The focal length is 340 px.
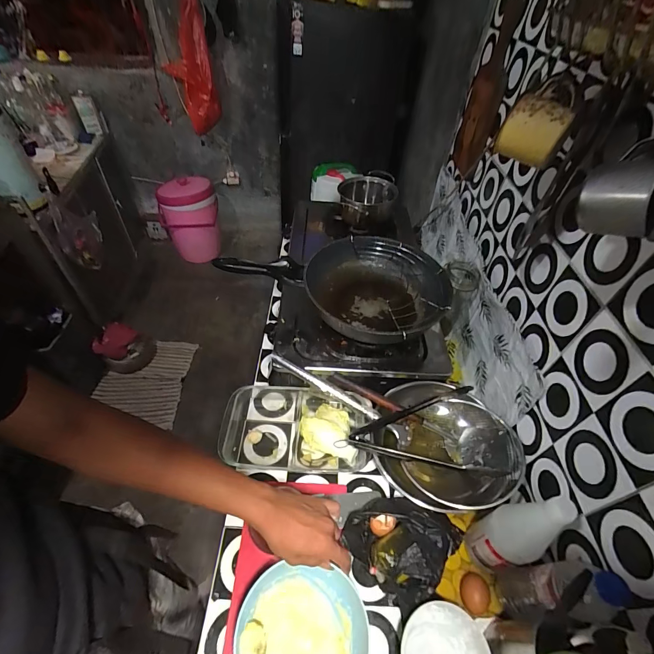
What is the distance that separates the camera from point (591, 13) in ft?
1.037

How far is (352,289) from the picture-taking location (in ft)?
2.644

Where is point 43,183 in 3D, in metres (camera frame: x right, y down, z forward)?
(-1.147, -0.582, 1.388)

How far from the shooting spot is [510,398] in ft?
2.140

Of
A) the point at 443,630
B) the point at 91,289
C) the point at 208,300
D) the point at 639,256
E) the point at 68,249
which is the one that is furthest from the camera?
the point at 208,300

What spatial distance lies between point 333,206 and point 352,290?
42.1 cm

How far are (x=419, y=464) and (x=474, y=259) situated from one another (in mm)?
483

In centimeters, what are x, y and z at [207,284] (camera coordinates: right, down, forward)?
(-70.1, -25.2, 202.1)

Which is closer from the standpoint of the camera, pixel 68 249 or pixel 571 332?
pixel 571 332

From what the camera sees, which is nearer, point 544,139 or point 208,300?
point 544,139

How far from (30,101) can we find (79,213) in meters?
0.750

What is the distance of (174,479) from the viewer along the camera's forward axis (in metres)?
0.427

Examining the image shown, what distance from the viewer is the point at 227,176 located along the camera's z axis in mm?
2240

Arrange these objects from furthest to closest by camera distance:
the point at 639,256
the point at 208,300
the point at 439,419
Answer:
the point at 208,300
the point at 439,419
the point at 639,256

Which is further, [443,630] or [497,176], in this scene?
[497,176]

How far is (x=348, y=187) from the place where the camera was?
109.5 cm

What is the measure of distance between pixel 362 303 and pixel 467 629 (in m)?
0.580

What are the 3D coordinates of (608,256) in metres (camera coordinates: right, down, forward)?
(0.370, -0.093, 0.451)

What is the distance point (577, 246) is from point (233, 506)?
606mm

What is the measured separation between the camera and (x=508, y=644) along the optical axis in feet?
1.501

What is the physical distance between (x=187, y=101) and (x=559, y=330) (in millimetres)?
2106

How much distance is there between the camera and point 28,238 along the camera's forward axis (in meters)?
1.322

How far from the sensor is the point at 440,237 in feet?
3.524
